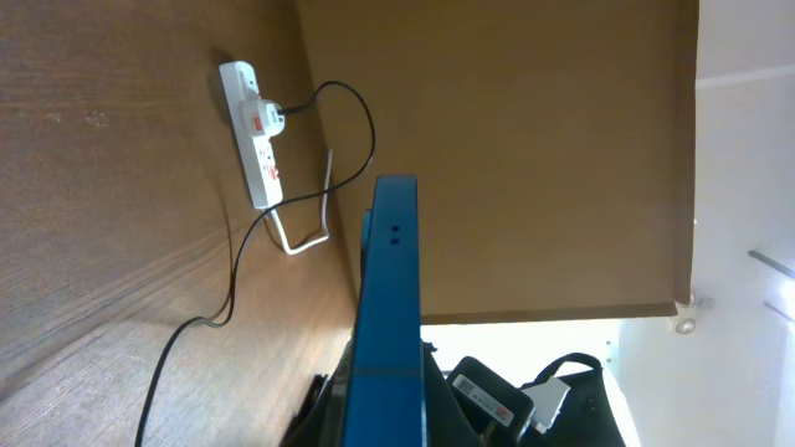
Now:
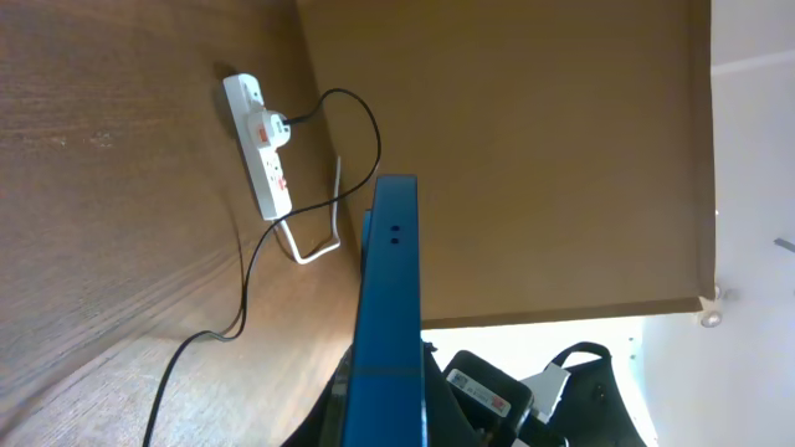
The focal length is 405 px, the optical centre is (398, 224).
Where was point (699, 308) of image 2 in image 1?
[675, 313]
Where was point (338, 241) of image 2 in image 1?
[327, 233]
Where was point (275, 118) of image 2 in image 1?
[270, 107]
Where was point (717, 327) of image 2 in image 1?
[691, 334]
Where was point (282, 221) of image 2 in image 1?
[272, 210]
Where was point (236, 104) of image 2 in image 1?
[232, 92]
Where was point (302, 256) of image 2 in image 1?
[291, 246]
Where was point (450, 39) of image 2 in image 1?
[446, 38]
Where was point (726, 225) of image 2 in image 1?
[704, 235]
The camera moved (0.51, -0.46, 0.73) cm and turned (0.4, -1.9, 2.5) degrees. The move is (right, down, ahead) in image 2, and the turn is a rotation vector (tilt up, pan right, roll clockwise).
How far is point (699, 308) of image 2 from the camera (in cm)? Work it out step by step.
Match in image 1: (675, 313)
Lens distortion: small
With the camera's turn undone = (675, 313) rotated by (-0.4, 1.9, -2.5) degrees = (699, 305)
Shift in y = 305 - 308 = -3 px, too small to triangulate
Estimated depth: about 89.5 cm
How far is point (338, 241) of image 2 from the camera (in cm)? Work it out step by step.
Match in image 1: (327, 233)
Lens distortion: small
With the camera's turn undone = (327, 233) rotated by (-0.4, 1.9, -2.5) degrees = (341, 239)
Shift in x = 341 - 338 = 3 px, too small to triangulate
Estimated depth: about 87.6 cm
